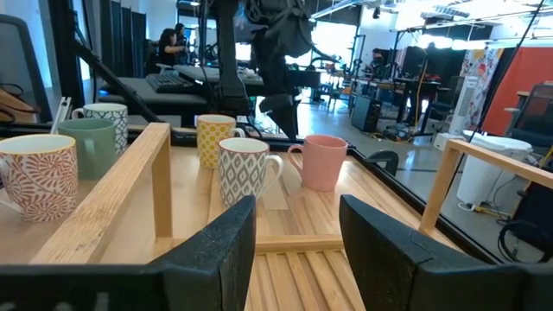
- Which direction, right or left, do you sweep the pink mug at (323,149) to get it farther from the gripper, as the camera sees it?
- right
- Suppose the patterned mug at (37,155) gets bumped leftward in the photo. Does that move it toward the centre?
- no
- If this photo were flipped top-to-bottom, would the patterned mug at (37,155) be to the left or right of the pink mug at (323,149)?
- left
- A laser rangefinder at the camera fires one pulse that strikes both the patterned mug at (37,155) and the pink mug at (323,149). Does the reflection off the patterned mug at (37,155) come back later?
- no
